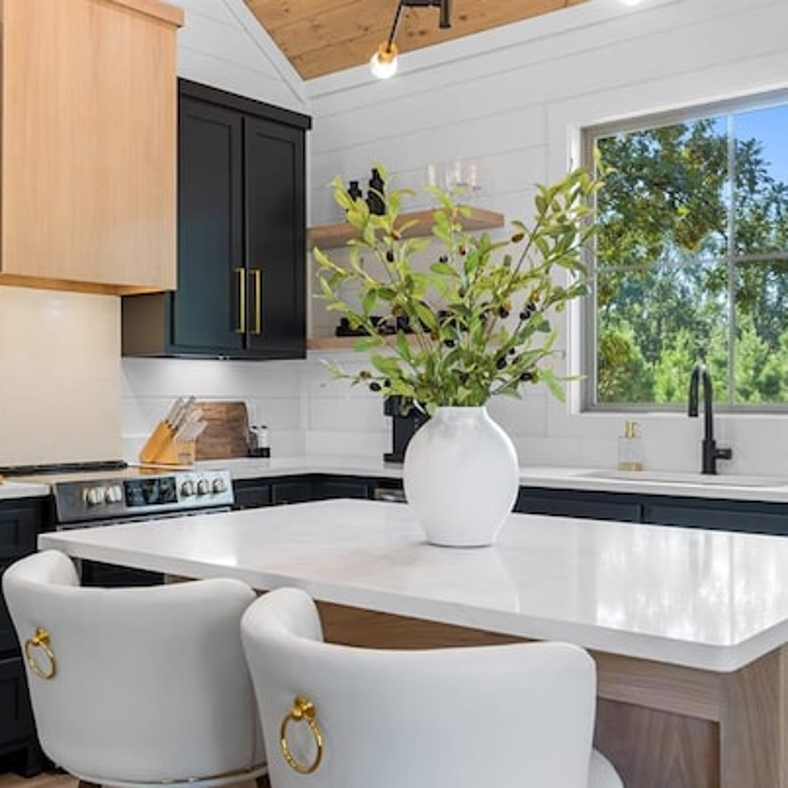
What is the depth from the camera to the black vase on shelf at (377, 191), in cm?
484.2
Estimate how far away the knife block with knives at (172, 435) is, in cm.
425.0
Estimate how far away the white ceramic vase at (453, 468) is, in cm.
194.4
